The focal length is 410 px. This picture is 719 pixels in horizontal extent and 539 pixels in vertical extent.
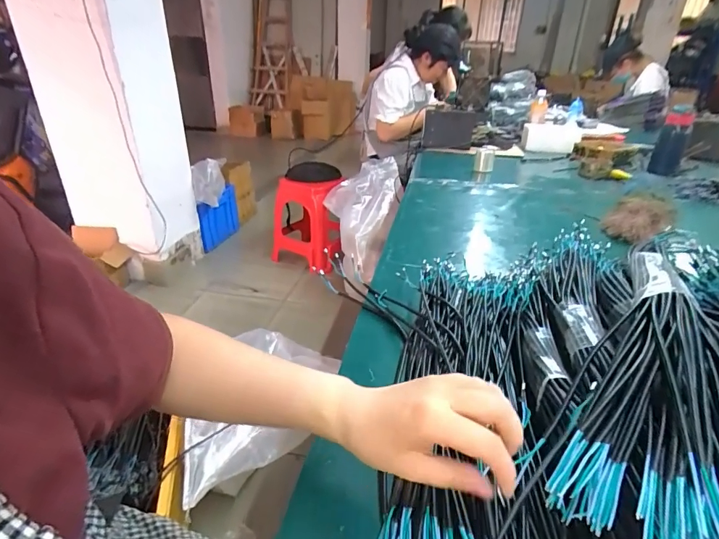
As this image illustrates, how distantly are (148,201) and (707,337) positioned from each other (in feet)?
6.278

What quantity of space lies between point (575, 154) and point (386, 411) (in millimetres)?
1432

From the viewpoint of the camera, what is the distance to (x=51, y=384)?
0.188 metres

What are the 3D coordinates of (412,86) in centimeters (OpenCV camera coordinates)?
(25.5, -87.7, 196.2)

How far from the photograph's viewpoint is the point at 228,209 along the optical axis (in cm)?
240.6

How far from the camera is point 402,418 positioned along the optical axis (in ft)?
0.889

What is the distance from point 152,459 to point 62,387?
3.111 feet

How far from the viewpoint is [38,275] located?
0.557 ft

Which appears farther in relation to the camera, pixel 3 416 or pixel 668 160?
pixel 668 160

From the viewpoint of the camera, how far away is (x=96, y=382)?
0.217 meters

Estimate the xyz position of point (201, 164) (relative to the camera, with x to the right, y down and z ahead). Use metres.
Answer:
(-0.795, -0.528, 2.064)

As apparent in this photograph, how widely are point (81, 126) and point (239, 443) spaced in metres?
1.394

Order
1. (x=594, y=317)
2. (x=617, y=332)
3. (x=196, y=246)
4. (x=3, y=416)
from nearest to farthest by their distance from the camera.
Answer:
(x=3, y=416) → (x=617, y=332) → (x=594, y=317) → (x=196, y=246)

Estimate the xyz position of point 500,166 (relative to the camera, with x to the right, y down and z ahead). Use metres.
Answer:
(0.478, -0.348, 1.390)

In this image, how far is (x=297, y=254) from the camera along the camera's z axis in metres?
2.145

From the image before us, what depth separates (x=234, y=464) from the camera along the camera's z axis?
952 millimetres

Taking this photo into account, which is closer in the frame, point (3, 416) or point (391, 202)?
point (3, 416)

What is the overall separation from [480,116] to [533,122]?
284mm

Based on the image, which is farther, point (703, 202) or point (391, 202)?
point (391, 202)

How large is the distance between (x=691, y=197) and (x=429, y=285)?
871mm

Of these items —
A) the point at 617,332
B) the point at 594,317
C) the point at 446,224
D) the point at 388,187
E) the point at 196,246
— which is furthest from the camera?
the point at 196,246

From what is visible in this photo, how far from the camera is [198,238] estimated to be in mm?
2119

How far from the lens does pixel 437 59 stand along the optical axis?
1809 mm
